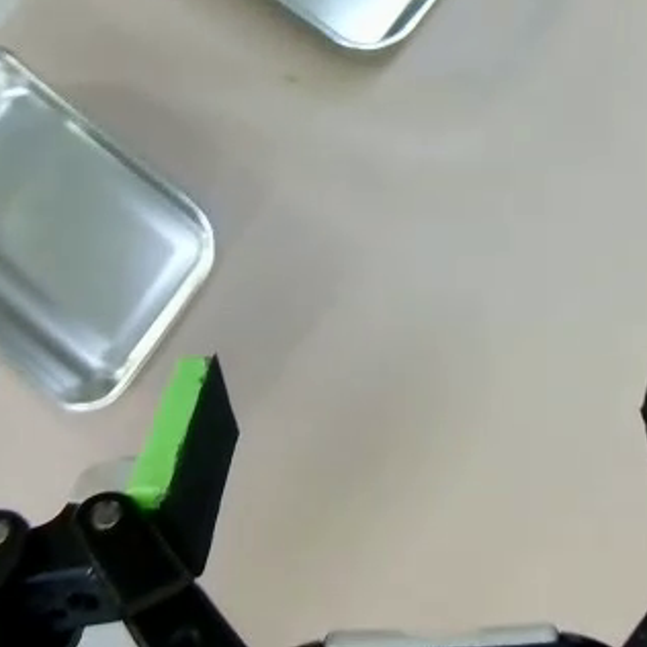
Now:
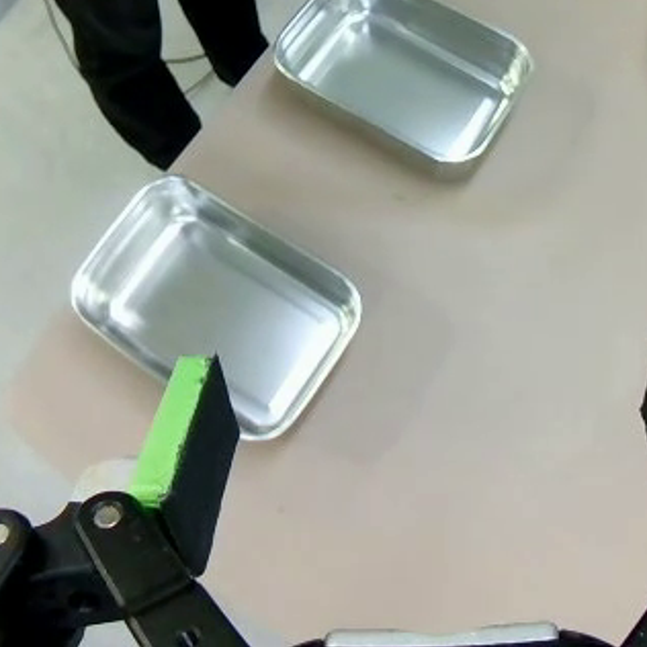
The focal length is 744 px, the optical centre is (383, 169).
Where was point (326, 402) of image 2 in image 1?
[179, 345]
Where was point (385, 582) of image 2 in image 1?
[242, 563]
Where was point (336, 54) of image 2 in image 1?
out of view
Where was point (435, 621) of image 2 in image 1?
[297, 609]
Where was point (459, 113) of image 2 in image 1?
out of view
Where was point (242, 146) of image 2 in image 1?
out of view
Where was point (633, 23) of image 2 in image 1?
out of view
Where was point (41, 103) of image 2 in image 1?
out of view
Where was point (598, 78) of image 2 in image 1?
out of view
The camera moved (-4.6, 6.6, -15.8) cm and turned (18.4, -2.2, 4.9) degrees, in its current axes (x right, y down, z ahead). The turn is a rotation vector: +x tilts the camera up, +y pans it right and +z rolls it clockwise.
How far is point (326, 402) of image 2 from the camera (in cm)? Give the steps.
Match in image 1: (179, 345)
Lens distortion: too large to triangulate
Depth ≈ 51.1 cm
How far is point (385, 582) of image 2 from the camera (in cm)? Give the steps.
Match in image 1: (242, 563)
Lens distortion: too large to triangulate
Depth ≈ 45.7 cm
